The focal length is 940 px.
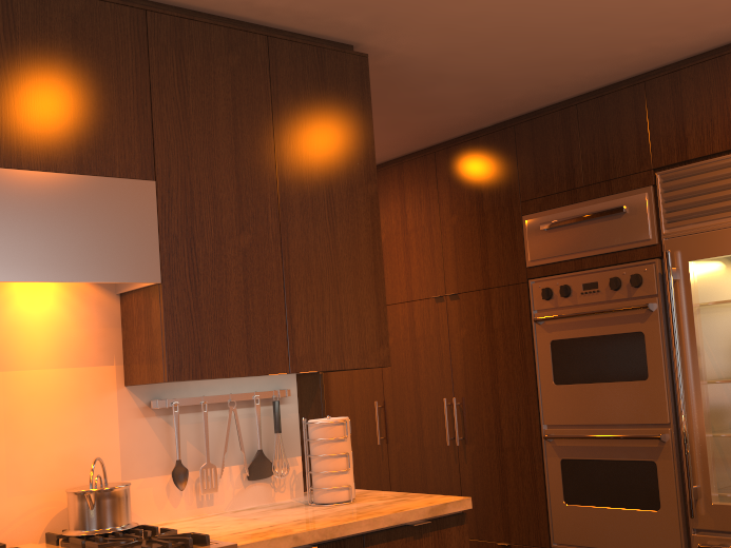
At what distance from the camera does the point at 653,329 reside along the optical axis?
399cm

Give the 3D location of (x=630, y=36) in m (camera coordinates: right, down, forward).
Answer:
(1.04, -0.93, 3.64)

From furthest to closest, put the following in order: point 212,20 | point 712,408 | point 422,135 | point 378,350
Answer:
1. point 422,135
2. point 712,408
3. point 378,350
4. point 212,20

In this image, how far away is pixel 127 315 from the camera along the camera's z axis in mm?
3107

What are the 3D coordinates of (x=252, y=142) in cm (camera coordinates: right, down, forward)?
(-38, -44, 319)

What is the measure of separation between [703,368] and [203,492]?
2.08m

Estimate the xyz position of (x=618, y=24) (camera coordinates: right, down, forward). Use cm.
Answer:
(95, -94, 350)

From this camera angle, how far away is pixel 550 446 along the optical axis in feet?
14.6

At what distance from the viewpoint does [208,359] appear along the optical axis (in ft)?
9.76

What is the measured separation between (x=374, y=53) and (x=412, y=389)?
2201mm

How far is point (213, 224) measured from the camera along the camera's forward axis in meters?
3.05

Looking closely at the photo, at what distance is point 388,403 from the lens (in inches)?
214

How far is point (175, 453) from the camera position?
10.5 feet

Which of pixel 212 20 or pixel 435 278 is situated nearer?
pixel 212 20

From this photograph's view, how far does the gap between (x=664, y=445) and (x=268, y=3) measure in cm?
242

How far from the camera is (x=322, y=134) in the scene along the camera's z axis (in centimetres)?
337

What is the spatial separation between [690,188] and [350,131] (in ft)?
4.89

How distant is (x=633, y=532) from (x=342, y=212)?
6.52 ft

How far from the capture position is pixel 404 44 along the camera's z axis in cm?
359

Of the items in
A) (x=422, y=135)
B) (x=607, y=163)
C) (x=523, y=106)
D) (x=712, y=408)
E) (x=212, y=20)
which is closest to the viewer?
(x=212, y=20)

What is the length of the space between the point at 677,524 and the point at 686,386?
0.60 m

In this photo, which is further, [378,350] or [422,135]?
[422,135]

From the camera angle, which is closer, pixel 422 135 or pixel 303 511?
pixel 303 511
